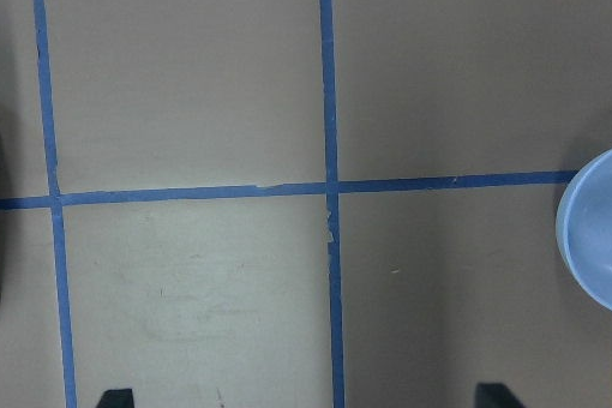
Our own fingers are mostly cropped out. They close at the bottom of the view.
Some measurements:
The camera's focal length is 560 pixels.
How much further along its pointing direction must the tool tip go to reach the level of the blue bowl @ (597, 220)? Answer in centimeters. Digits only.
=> 29.2
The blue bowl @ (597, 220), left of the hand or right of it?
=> right
